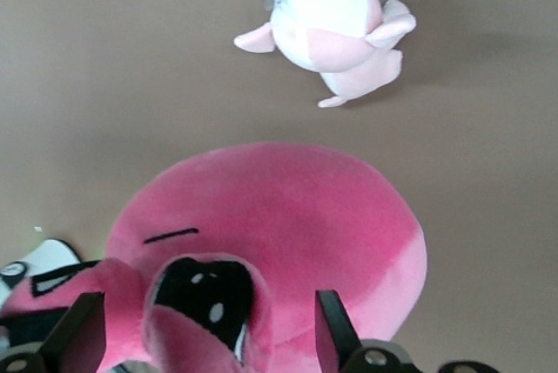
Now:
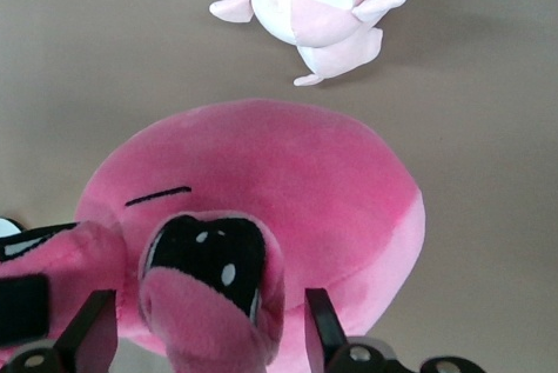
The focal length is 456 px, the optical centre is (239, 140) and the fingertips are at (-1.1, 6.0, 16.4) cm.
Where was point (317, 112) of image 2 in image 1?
[321, 154]
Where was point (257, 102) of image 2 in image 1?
[265, 146]
